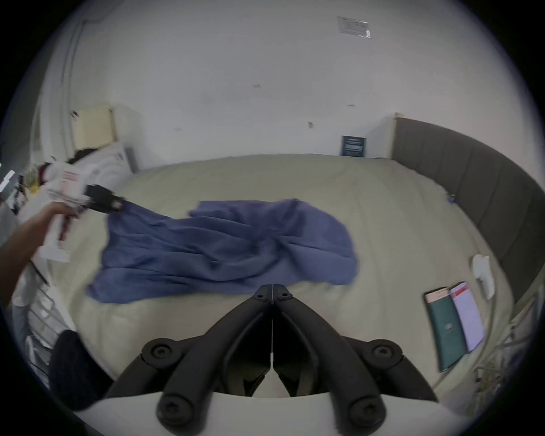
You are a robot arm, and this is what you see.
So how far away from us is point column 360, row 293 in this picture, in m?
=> about 0.217 m
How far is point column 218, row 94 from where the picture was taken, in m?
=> about 0.826 m
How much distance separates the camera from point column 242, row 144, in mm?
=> about 1020 mm
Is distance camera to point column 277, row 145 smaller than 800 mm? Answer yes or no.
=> no
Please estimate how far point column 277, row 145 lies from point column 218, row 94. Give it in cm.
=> about 55.4 cm
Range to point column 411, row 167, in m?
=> about 0.634 m
